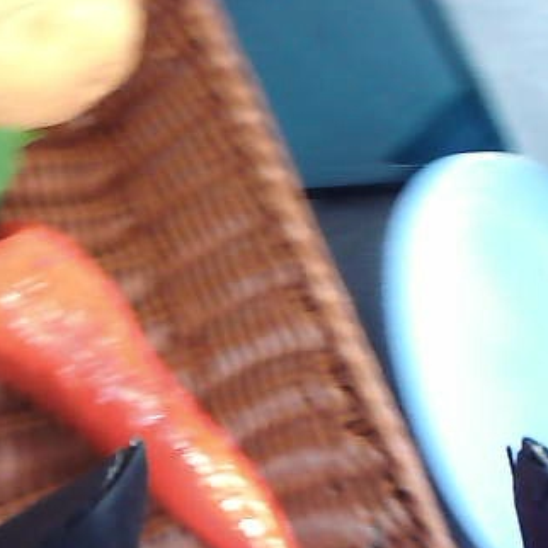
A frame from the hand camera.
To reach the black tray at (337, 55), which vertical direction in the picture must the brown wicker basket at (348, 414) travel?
up
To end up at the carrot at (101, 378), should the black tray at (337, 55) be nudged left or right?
left
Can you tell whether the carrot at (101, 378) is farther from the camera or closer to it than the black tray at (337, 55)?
closer
